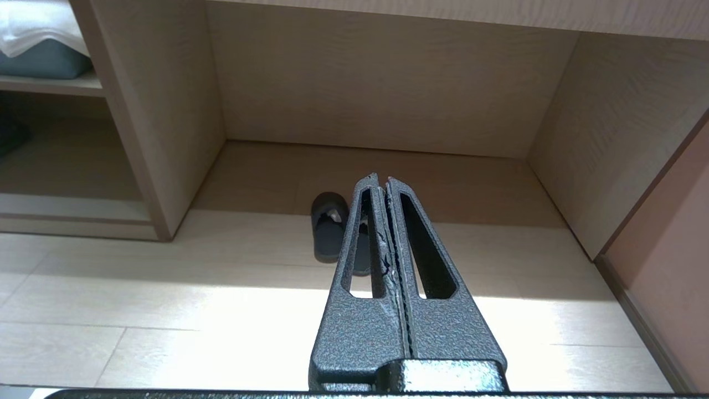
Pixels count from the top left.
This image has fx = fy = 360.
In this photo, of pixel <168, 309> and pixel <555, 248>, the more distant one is pixel <555, 248>.
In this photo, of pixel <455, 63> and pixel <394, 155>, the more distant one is pixel <394, 155>.
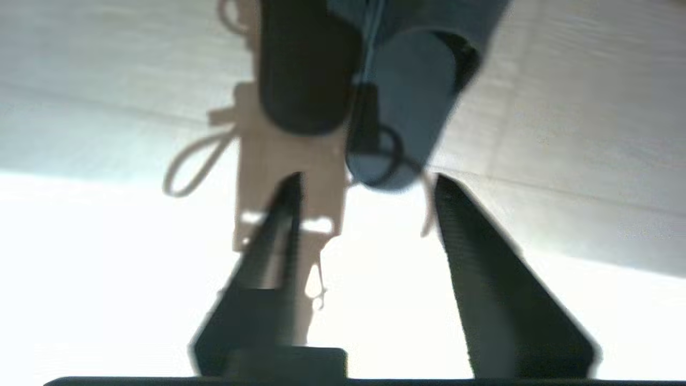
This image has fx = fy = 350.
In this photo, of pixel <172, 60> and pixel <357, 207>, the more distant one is pixel <357, 207>.
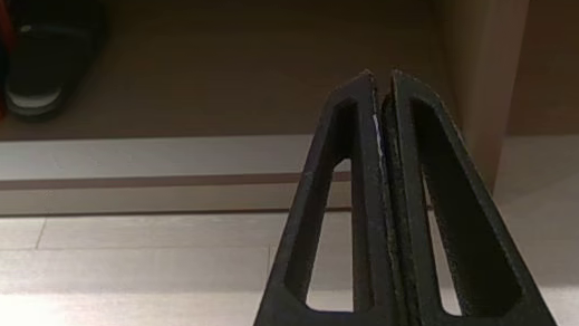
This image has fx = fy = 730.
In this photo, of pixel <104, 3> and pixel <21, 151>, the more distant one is pixel <104, 3>.
